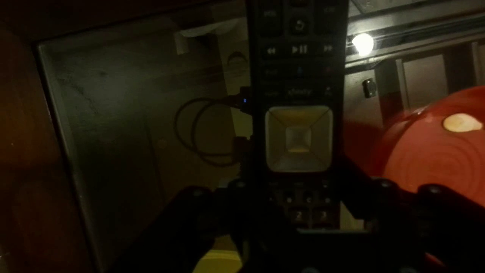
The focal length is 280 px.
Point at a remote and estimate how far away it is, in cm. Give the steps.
Position in the image: (297, 27)
Edges: (252, 114), (342, 114)
Span in pixels = 342 - 252 = 90 px
Physical span ≈ 4.5 cm
Distance from the camera = focal length × physical span / span in pixels = 280 × 4.5 / 90 = 14.0 cm
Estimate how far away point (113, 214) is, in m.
0.314
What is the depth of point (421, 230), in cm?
11.5
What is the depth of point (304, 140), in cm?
14.3
